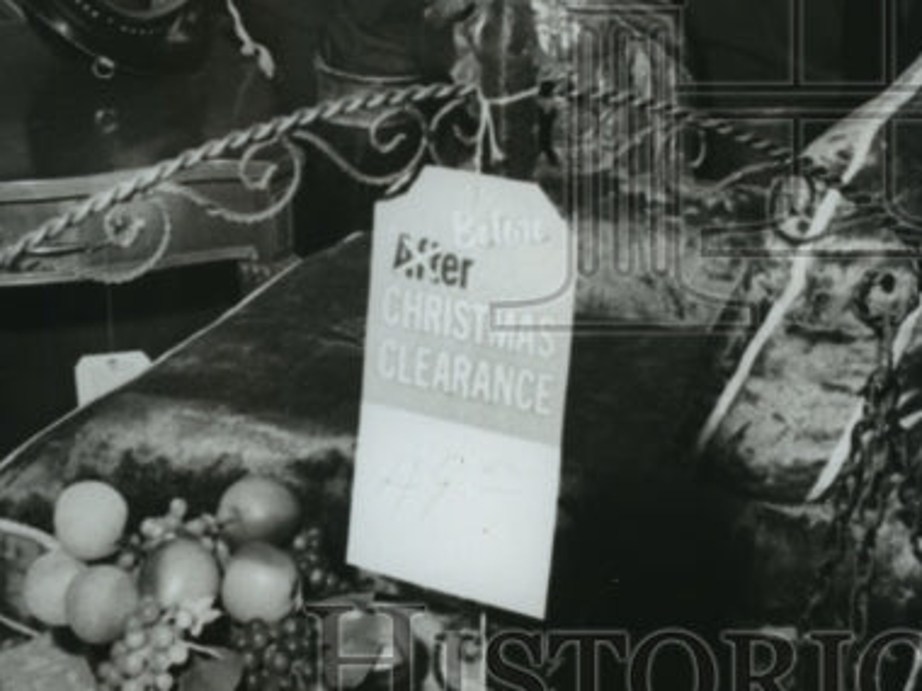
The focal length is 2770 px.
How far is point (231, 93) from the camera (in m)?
2.417
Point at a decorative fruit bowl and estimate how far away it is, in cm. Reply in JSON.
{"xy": [222, 643], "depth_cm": 176.9}
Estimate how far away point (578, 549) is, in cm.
177.8
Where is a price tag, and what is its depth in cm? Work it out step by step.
Position in the image: (462, 391)
Endpoints: (457, 595), (471, 173)
Size in the image = √((471 − 457)² + (595 − 173)²) = 422 px
True size ≈ 26.1 cm
Depth = focal length × true size / size in the image = 2770 × 26.1 / 422 = 171.3 cm
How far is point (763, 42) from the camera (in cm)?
204.3
